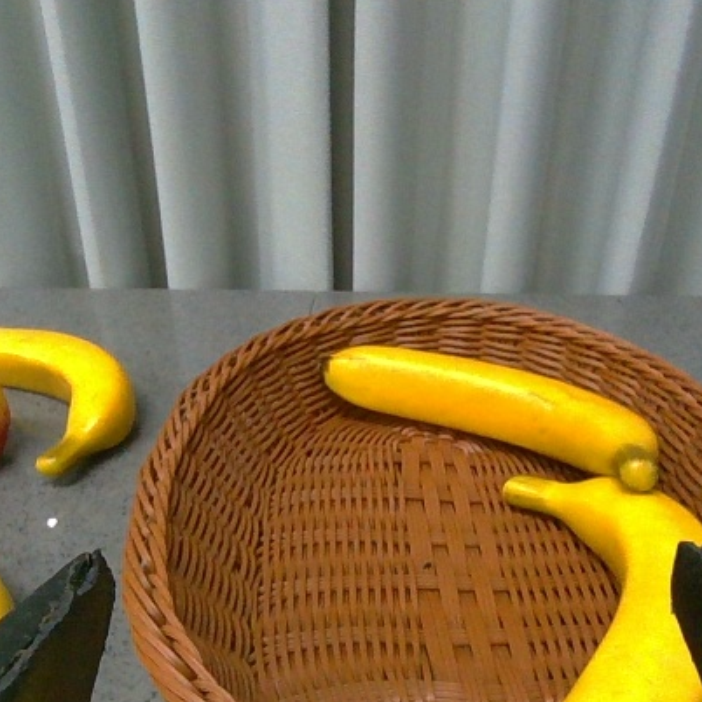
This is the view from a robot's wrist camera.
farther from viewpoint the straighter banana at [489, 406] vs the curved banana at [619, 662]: The straighter banana
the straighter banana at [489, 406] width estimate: 4.0 centimeters
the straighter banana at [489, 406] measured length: 17.6 centimeters
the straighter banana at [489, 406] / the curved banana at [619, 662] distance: 16.8 centimeters
